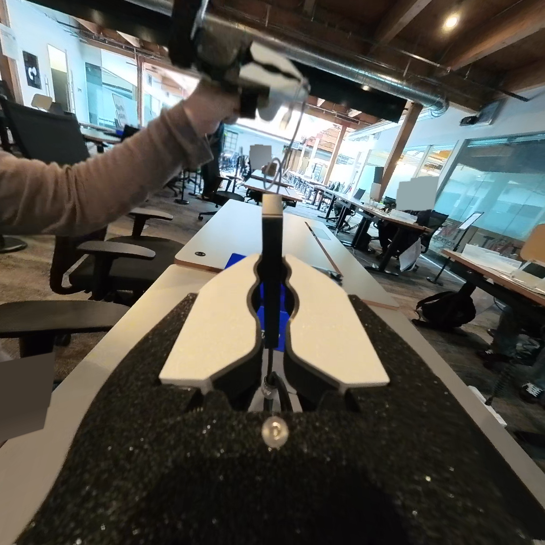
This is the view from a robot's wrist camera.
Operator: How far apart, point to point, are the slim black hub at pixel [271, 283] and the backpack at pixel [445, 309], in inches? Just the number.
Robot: 104.7
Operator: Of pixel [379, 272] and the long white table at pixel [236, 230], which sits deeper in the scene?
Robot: pixel [379, 272]
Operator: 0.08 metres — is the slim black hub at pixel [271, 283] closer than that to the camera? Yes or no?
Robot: No.
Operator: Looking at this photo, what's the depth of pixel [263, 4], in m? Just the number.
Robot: 3.684
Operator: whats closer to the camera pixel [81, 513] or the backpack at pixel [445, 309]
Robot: pixel [81, 513]
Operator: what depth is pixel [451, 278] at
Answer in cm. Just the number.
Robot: 412.7
